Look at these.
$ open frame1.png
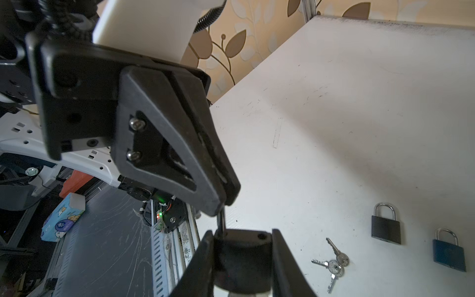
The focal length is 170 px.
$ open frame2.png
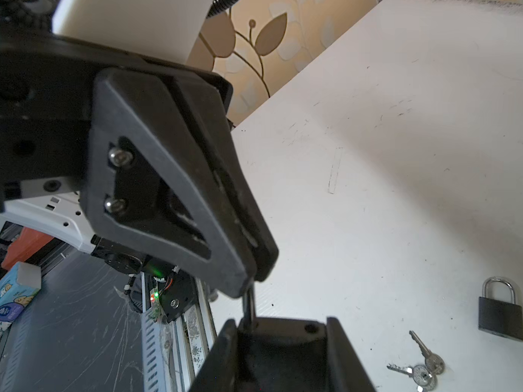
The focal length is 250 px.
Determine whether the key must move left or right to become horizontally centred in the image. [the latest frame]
left

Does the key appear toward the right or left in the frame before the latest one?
right

